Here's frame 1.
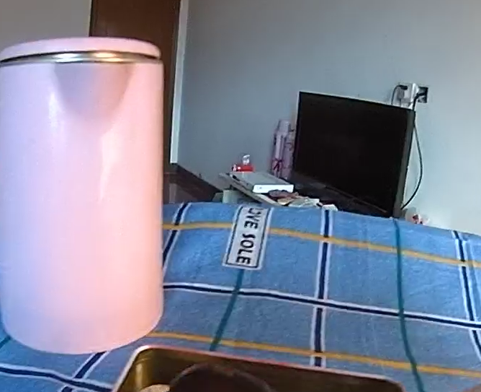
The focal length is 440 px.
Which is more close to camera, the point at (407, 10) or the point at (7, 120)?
The point at (7, 120), I think.

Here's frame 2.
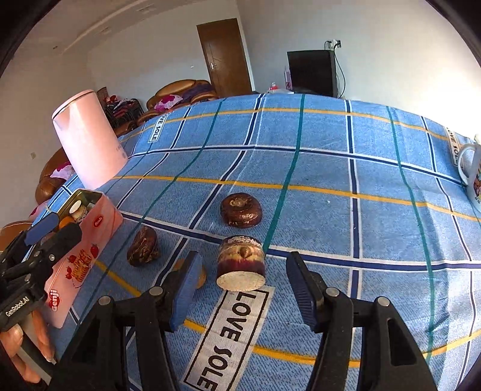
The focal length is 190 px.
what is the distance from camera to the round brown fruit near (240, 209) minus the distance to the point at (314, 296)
Just about 9.0 cm.

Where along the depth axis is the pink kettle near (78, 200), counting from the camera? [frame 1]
That's 26.8 cm.

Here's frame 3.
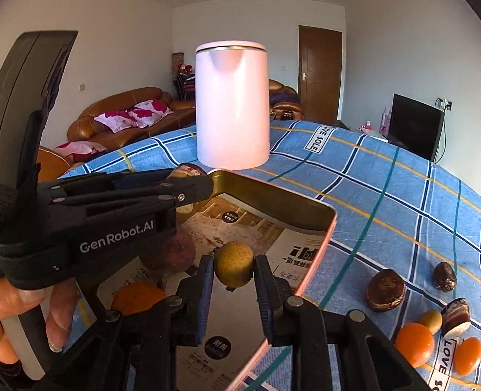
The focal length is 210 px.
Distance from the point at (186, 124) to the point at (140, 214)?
Estimated: 295.0 cm.

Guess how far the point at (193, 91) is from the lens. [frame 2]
Somewhere near 283.2 cm.

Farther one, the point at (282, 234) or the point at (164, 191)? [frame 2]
The point at (164, 191) is further away.

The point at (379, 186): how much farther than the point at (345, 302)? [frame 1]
That's about 134.7 cm.

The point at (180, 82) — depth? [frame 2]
292.0 cm, roughly.

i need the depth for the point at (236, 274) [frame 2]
Its depth is about 11.0 cm.

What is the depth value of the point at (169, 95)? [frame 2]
I'd say 282.8 cm.

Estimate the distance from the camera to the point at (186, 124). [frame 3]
Looks like 274.6 cm.

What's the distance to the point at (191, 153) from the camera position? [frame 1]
Roughly 422.3 cm.

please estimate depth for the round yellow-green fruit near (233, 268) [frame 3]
Around 10.7 cm.

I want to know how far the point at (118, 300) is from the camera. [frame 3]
That's 11.4 cm.

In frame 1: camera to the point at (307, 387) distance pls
It's 22.0 cm away.

